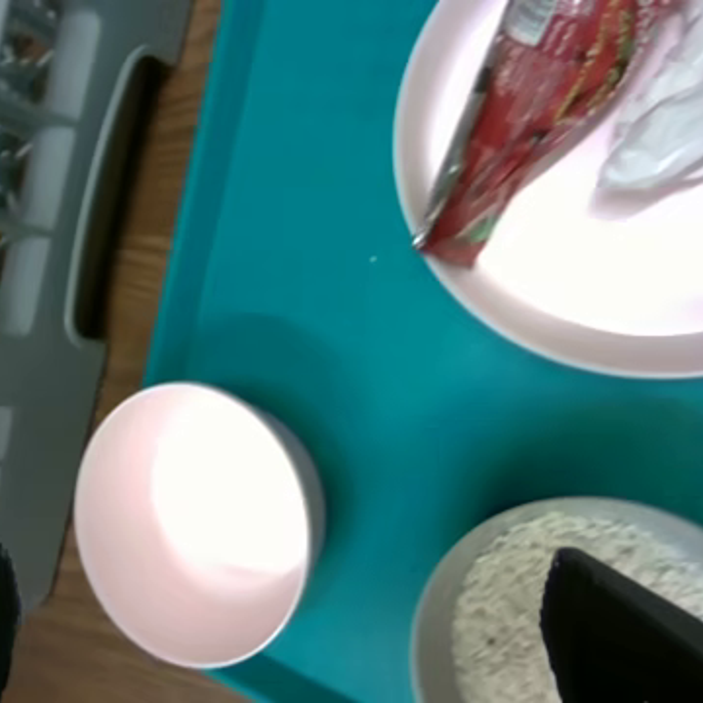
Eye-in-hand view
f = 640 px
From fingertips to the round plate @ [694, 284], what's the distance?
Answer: Measured from the fingertips, the round plate @ [694, 284] is 20.4 cm away.
